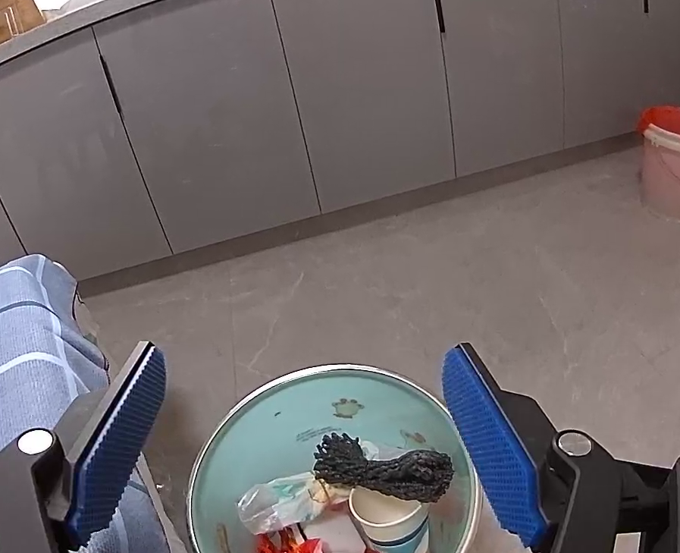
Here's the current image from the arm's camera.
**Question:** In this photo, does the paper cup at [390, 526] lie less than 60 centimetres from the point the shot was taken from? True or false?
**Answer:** True.

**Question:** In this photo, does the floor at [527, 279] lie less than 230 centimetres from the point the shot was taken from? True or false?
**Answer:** True.

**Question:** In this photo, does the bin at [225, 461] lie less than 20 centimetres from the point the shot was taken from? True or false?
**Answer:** False.

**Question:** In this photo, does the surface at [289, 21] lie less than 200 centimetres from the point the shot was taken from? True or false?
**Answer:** True.

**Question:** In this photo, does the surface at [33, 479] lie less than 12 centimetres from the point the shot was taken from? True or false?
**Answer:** True.

